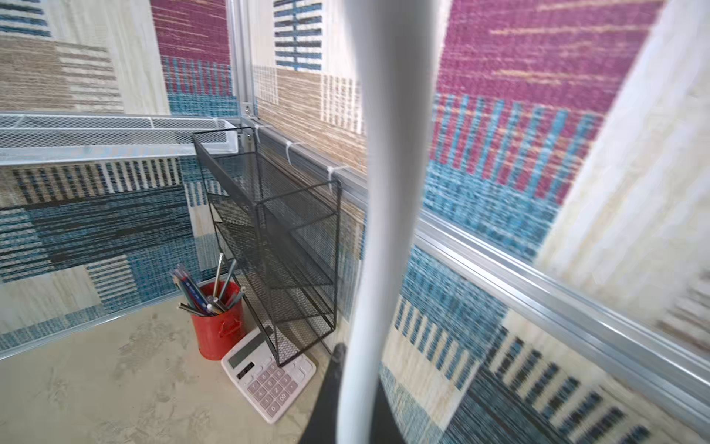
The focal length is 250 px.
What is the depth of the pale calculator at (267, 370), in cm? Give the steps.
Real size ≈ 14.9 cm
Edge pixels: (239, 341), (295, 398)
Size in the image = √((295 − 239)² + (398 − 341)²) = 80 px
Distance from the camera = focal length × real size ÷ size in the image = 250 × 14.9 ÷ 80 = 46.6 cm
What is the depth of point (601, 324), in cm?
17.0
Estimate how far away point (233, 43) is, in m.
0.549
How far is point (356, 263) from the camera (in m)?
0.433
